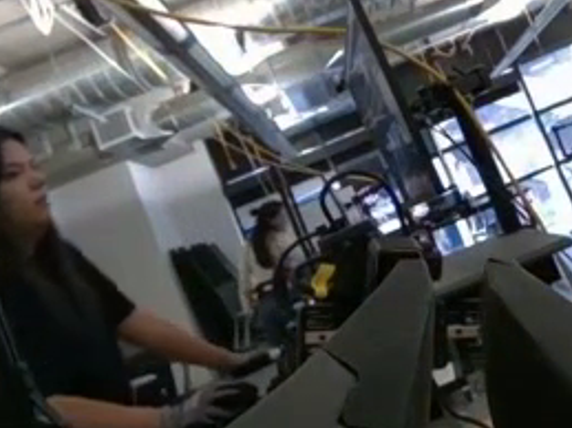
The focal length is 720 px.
In the depth comparison of pixel (559, 100) and pixel (177, 45), the closer one is pixel (177, 45).
In camera coordinates, pixel (210, 54) has a depth of four hundred seventy-six centimetres.
In the real scene, pixel (51, 14) and pixel (210, 54) are separated by ninety-eight centimetres, point to point.
The direct distance between pixel (113, 87) and pixel (175, 159) works out to eighty-one centimetres.
Seen from the camera, pixel (100, 232) lies at a depth of five hundred sixty-four centimetres.
